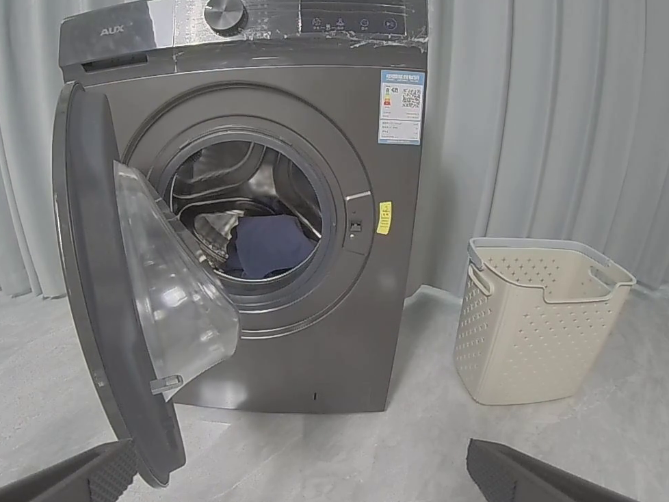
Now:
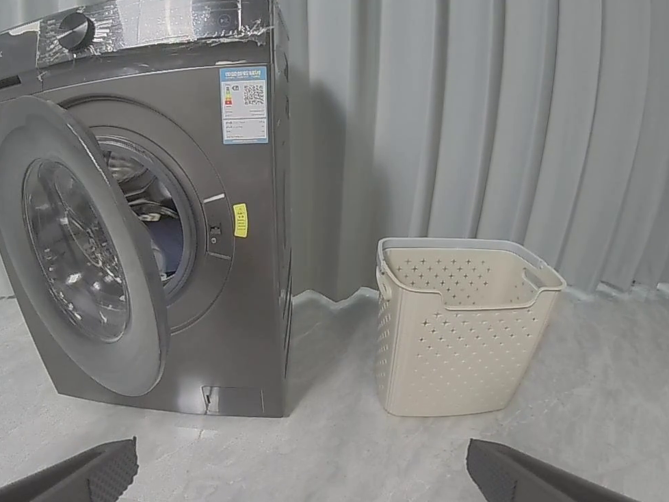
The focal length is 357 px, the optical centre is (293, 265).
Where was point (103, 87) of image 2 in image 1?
[255, 75]
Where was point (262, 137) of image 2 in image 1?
[415, 139]
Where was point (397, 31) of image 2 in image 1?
[469, 41]
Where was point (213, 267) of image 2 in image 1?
[347, 263]
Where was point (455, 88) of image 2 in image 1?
[519, 97]
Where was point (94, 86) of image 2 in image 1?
[245, 73]
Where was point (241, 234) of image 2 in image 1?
[383, 231]
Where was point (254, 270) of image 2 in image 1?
[390, 267]
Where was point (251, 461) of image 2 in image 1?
[362, 455]
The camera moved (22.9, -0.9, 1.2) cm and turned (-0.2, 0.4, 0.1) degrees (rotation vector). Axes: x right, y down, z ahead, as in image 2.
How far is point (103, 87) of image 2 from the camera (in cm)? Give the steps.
Match in image 1: (255, 75)
Lens distortion: too large to triangulate
Depth by eye ≈ 47.5 cm
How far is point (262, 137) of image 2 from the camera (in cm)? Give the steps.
Match in image 1: (415, 139)
Lens distortion: too large to triangulate
Depth by eye ≈ 50.6 cm
